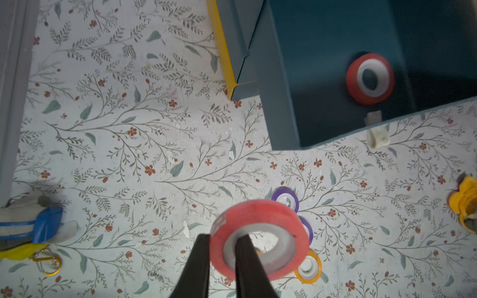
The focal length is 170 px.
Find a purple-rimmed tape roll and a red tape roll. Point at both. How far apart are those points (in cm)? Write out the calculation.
Purple-rimmed tape roll: pixel (284, 195), depth ≈ 31.8 cm
Red tape roll: pixel (356, 92), depth ≈ 18.0 cm
Gap across the image ≈ 14.4 cm
Depth gap = 31.8 − 18.0 = 13.8 cm
Total distance = √(gap across the image² + depth gap²) = √(14.4² + 13.8²) = 19.9 cm
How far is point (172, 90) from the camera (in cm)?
32.4
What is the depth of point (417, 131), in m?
0.352
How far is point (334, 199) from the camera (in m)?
0.328
